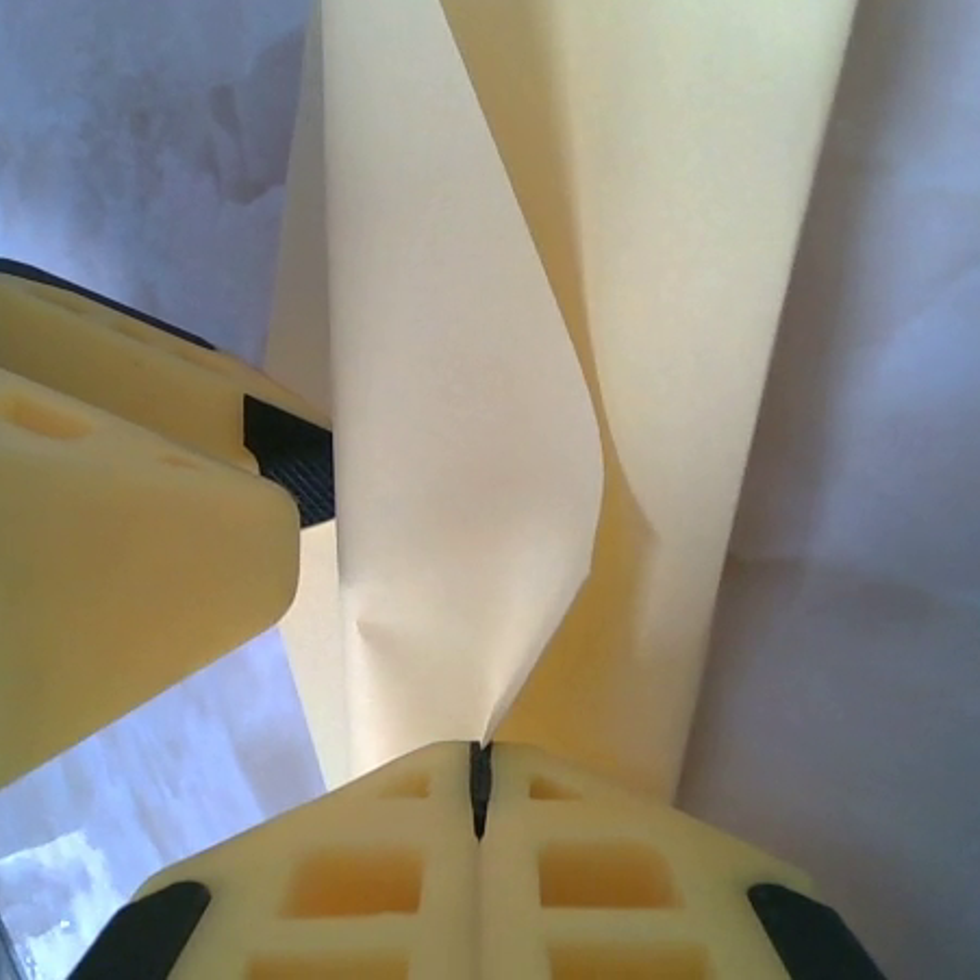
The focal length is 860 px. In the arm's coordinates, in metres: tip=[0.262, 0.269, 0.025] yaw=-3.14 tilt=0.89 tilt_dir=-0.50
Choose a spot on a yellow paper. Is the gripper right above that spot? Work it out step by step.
Yellow paper: at (644, 83)
Spot straight below the gripper: (573, 753)
Gap right in the image ≈ 0.015 m
Gap up in the image ≈ 0.073 m
Image right, in the arm's axes = (cos(yaw), sin(yaw)) = (cos(-3.14), sin(-3.14)) = (-1.000, -0.002)
Image up, in the arm's axes = (-sin(yaw), cos(yaw)) = (0.002, -1.000)
Move = gap right × image right + gap up × image up = 0.015 × (-1.000, -0.002) + 0.073 × (0.002, -1.000) = (-0.015, -0.073) m
Target = tip + move = (0.262, 0.269) + (-0.015, -0.073) = (0.247, 0.196) m
Length of the move = √((-0.015)² + (-0.073)²) = 0.075 m
Lined up (within 0.02 m)? 0.075 ≥ 0.02, so no
